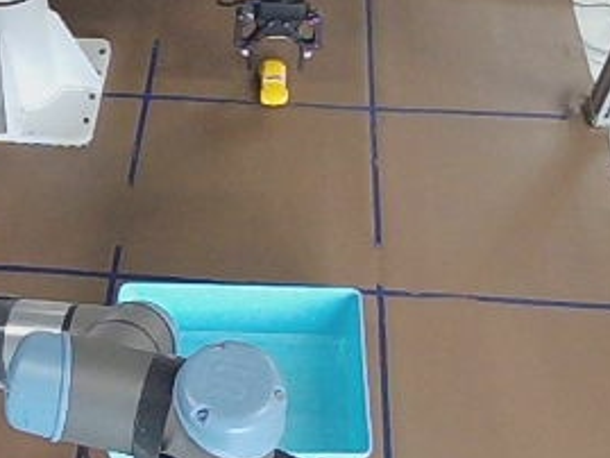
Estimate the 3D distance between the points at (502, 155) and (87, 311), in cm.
94.1
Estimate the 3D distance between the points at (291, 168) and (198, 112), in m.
0.204
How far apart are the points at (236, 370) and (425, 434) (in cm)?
62.0
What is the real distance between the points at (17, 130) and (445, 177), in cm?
71.8
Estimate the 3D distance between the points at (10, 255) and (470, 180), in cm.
74.7
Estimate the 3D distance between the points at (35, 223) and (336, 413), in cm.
55.8
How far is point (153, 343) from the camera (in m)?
0.664
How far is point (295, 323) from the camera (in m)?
1.182
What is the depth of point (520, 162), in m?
1.395
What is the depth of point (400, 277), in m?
1.256
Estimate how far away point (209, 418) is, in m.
0.538
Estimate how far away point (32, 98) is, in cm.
143.1
